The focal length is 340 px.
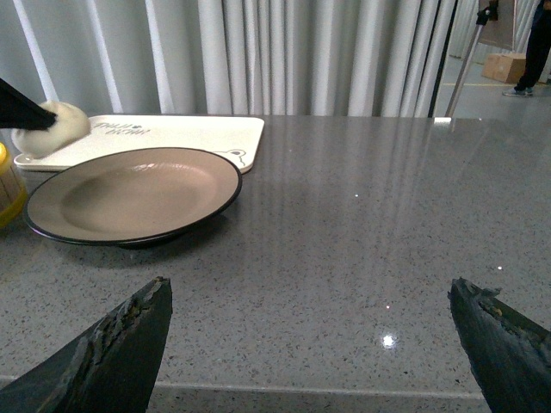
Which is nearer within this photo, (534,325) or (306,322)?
(534,325)

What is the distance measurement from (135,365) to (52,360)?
0.061 feet

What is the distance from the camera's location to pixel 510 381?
0.08 meters

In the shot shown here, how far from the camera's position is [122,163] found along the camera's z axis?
1.483 feet

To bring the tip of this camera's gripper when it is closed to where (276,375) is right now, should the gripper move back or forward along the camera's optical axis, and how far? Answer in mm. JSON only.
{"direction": "forward", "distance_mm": 135}

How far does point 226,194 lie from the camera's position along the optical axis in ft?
1.23

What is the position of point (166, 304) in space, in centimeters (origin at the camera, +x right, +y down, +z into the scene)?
(-3.1, 2.6, 9.6)

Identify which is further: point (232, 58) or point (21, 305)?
point (232, 58)

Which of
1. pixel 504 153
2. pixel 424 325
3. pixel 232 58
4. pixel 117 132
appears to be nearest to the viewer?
pixel 424 325

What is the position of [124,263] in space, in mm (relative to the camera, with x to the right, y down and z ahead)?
(-151, 53, 341)

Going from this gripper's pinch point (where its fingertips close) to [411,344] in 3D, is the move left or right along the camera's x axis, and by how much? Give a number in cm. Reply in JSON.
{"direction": "right", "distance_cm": 9.5}

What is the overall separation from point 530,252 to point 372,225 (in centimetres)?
16.3

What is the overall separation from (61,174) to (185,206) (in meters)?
0.16

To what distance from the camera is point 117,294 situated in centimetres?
30.3

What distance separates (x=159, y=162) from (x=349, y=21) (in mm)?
520

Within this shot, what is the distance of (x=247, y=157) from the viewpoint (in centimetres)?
56.9

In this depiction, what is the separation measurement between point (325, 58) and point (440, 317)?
613 millimetres

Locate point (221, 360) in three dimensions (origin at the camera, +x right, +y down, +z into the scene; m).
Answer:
(-0.039, 0.108, 0.246)

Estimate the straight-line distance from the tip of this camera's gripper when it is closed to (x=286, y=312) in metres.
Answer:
0.20

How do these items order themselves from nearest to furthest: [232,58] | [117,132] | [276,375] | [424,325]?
[276,375] < [424,325] < [117,132] < [232,58]

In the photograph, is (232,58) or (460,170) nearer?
(460,170)

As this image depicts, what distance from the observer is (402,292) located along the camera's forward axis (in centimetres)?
30.6

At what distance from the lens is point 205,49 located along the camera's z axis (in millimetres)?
731

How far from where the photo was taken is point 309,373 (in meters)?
0.24

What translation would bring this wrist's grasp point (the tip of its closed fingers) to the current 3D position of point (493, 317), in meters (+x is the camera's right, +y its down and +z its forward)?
(0.045, 0.003, -0.018)

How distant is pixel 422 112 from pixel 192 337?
2.433 ft

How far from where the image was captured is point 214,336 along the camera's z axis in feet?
0.86
